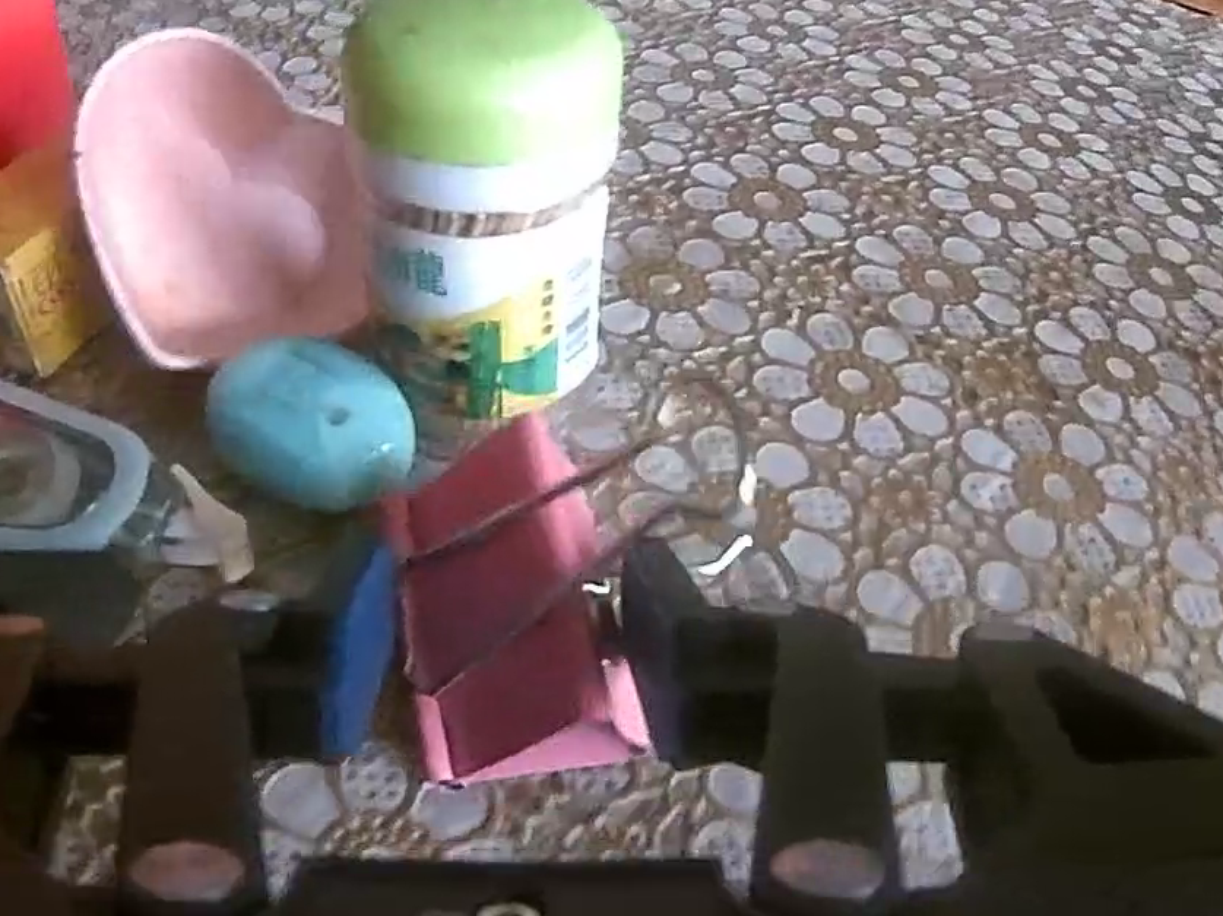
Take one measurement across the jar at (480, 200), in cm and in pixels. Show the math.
Real size ≈ 3.8 cm
Edge pixels: (368, 200), (607, 200)
Size in pixels = 607 - 368 = 239 px
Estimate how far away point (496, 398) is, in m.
0.192
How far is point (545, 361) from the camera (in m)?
0.192
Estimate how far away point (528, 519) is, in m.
0.140
